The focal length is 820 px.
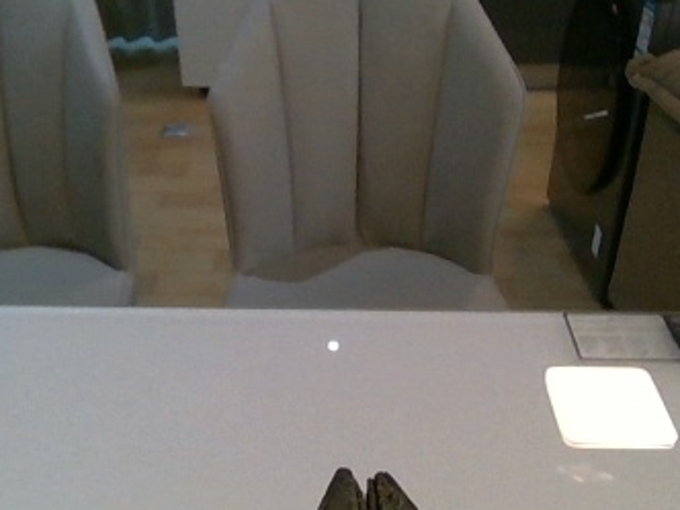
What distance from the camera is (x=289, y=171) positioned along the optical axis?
1223mm

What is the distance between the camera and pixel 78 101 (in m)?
1.168

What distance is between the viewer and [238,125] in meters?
1.131

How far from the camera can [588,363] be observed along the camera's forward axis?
728 millimetres

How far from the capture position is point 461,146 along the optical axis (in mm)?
1168

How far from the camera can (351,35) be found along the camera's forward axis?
116.4cm

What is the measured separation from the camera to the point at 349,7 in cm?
115.4

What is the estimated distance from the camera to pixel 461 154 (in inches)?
46.17
